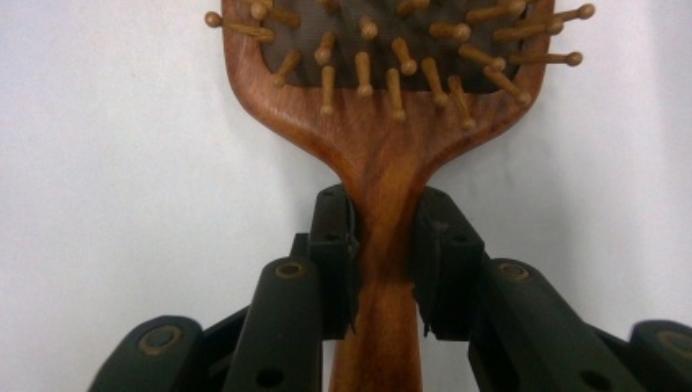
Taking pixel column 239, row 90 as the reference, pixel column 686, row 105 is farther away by 35 millimeters.
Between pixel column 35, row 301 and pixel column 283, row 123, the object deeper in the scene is pixel column 35, row 301.
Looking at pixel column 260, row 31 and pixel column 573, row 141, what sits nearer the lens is pixel column 260, row 31.
